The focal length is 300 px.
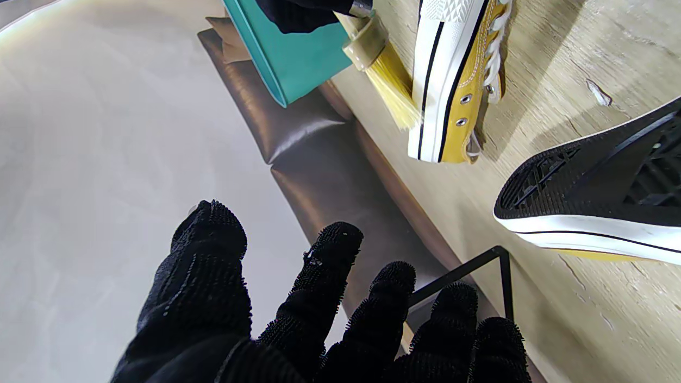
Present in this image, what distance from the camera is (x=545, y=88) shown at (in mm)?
214

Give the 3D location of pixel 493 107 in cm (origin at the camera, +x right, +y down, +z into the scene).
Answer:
(13.5, -7.4, 27.0)

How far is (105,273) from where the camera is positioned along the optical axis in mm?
557

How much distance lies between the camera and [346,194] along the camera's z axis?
0.621m

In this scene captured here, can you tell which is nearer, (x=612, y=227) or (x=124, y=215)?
(x=612, y=227)

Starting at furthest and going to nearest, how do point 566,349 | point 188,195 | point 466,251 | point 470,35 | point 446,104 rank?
point 188,195 → point 466,251 → point 566,349 → point 446,104 → point 470,35

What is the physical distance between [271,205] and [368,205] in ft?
0.668

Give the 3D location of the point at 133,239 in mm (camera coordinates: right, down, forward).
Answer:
(-421, 99, 585)

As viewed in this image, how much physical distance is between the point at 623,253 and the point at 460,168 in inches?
9.54

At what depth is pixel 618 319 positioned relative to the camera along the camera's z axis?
250mm

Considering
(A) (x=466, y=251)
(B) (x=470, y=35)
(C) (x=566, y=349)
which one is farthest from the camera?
(A) (x=466, y=251)

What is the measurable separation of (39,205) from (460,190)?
81.7 centimetres

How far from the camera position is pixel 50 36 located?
0.747m

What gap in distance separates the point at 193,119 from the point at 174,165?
12.2 cm

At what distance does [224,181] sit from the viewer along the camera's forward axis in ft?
2.107

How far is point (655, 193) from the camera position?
11.0 cm

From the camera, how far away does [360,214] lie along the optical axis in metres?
0.599

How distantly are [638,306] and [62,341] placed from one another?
0.813 meters

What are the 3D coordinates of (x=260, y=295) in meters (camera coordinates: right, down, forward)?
(-0.154, 0.198, 0.554)

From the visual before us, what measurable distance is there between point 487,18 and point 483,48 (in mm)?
24

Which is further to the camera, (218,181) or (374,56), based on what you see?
(218,181)

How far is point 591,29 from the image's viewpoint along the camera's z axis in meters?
0.170

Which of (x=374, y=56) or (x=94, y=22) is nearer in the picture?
(x=374, y=56)
